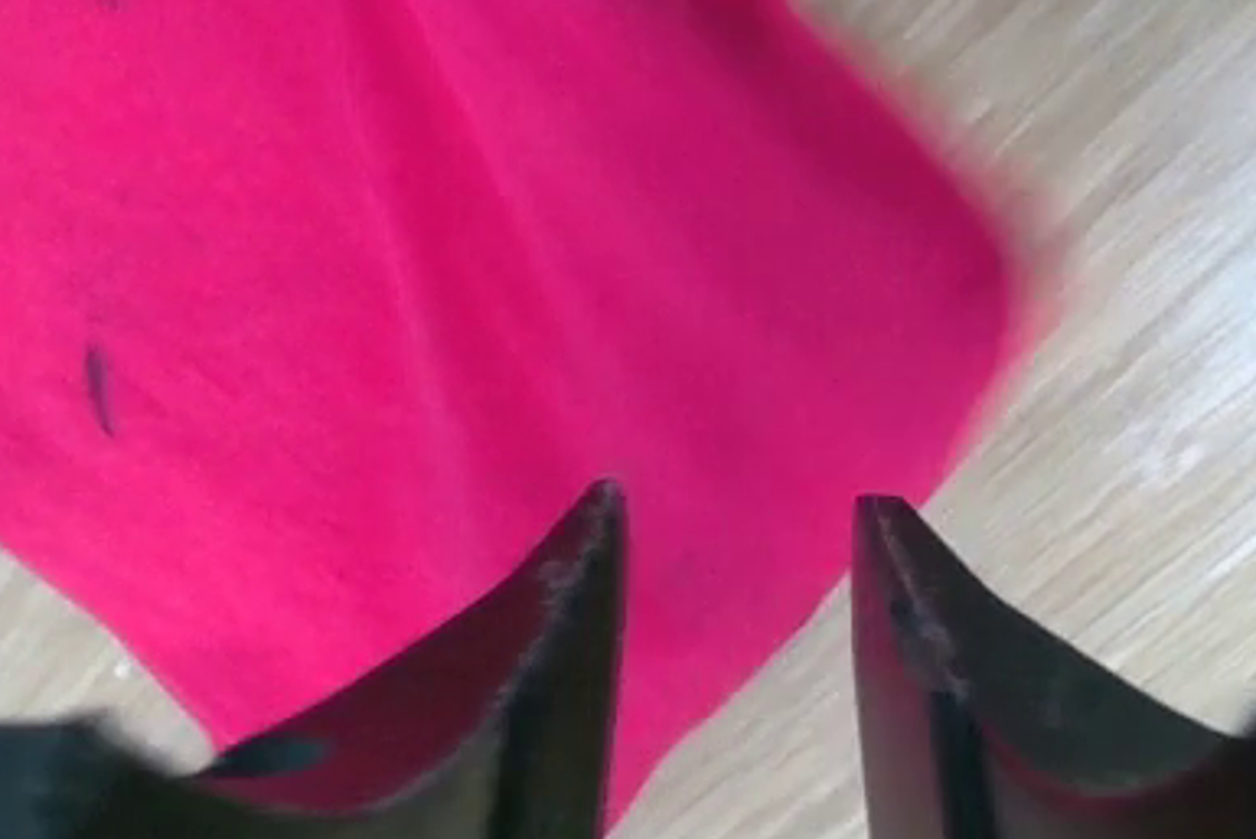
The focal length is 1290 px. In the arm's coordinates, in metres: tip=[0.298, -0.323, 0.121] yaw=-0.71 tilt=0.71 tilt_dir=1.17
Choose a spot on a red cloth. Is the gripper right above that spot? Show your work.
Red cloth: pixel (275, 207)
Going straight down, the gripper lands at: (875, 358)
Gap right in the image: about -0.119 m
Gap up in the image: about 0.026 m
Image right, in the arm's axes = (cos(yaw), sin(yaw)) = (cos(-0.71), sin(-0.71)) = (0.758, -0.652)
Image up, in the arm's axes = (-sin(yaw), cos(yaw)) = (0.652, 0.758)
Move = gap right * image right + gap up * image up = -0.119 * (0.758, -0.652) + 0.026 * (0.652, 0.758) = (-0.073, 0.097) m
Goal = tip + move = (0.298, -0.323) + (-0.073, 0.097) = (0.225, -0.226) m
Distance to move = sqrt((-0.073)^2 + 0.097^2) = 0.121 m
Lined up (within 0.02 m)? 0.121 >= 0.02, so no
